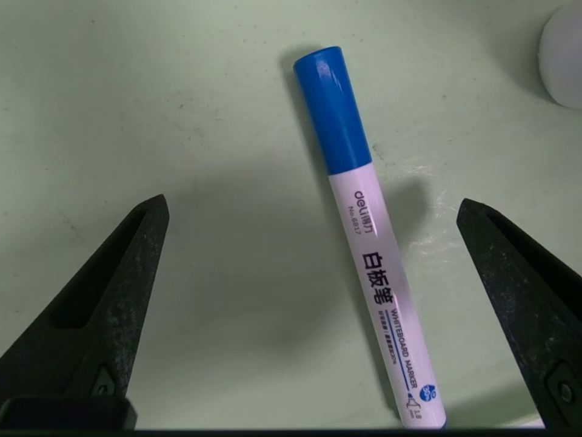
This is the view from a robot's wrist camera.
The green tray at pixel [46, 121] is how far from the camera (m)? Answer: roughly 0.130 meters
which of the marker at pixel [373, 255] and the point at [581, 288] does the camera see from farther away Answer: the marker at pixel [373, 255]
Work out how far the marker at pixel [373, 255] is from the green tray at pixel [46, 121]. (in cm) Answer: roughly 12.0 centimeters
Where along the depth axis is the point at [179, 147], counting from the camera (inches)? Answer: roughly 5.3 inches
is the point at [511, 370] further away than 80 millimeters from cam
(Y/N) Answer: Y
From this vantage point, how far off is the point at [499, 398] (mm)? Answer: roughly 159 millimeters
